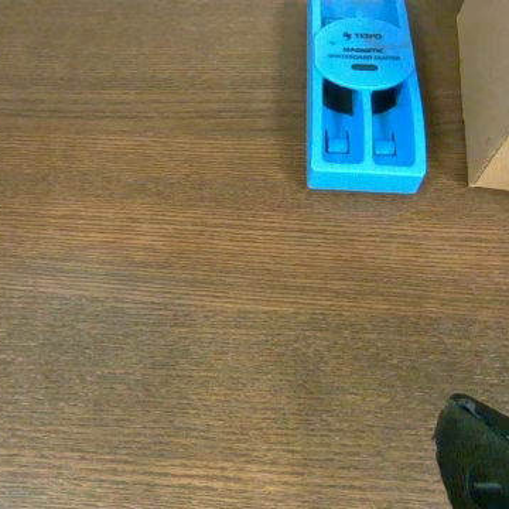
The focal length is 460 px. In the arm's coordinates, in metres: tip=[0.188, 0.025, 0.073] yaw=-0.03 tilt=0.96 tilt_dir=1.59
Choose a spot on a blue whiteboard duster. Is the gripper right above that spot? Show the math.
Blue whiteboard duster: at (365, 106)
Spot straight below the gripper: (228, 457)
Error right in the picture: about 0.067 m
Error up in the picture: about 0.155 m
Picture right, in the arm's axes = (cos(yaw), sin(yaw)) = (cos(-0.03), sin(-0.03)) = (1.000, -0.030)
Picture up, in the arm's axes = (-sin(yaw), cos(yaw)) = (0.030, 1.000)
Move = error right * picture right + error up * picture up = 0.067 * (1.000, -0.030) + 0.155 * (0.030, 1.000) = (0.072, 0.153) m
Goal = tip + move = (0.188, 0.025) + (0.072, 0.153) = (0.260, 0.178) m
Distance to move = sqrt(0.072^2 + 0.153^2) = 0.169 m
Lined up (within 0.02 m)? 0.169 >= 0.02, so no
